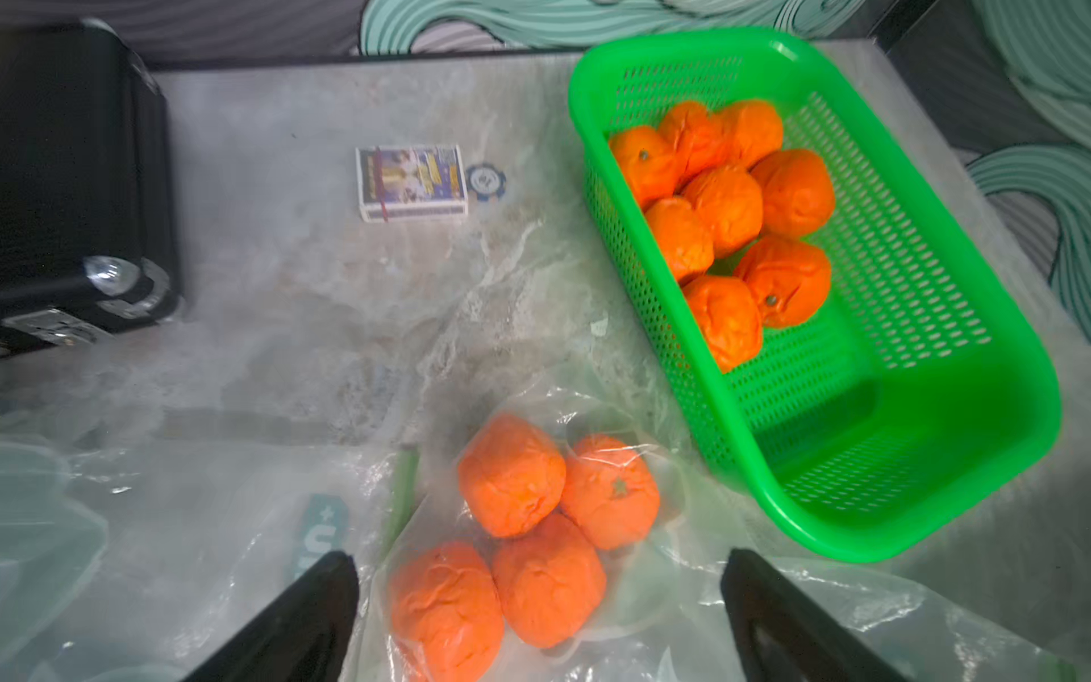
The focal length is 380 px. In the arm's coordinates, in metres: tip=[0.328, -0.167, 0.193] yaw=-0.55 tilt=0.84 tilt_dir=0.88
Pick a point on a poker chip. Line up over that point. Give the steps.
Poker chip: at (486, 178)
Where the gripper would land: (500, 529)
Gap right in the picture ~ -0.020 m
Gap up in the picture ~ 0.283 m
Picture right, in the arm's axes = (cos(yaw), sin(yaw)) = (cos(-0.55), sin(-0.55)) = (0.853, -0.523)
Picture up, in the arm's axes = (-sin(yaw), cos(yaw)) = (0.523, 0.853)
Move = gap right * picture right + gap up * picture up = -0.020 * (0.853, -0.523) + 0.283 * (0.523, 0.853) = (0.131, 0.252) m
Target = tip + move = (0.328, -0.167) + (0.131, 0.252) = (0.459, 0.085) m
Distance to move = sqrt(0.131**2 + 0.252**2) = 0.284 m
Already lined up (within 0.02 m)? 0.284 >= 0.02, so no
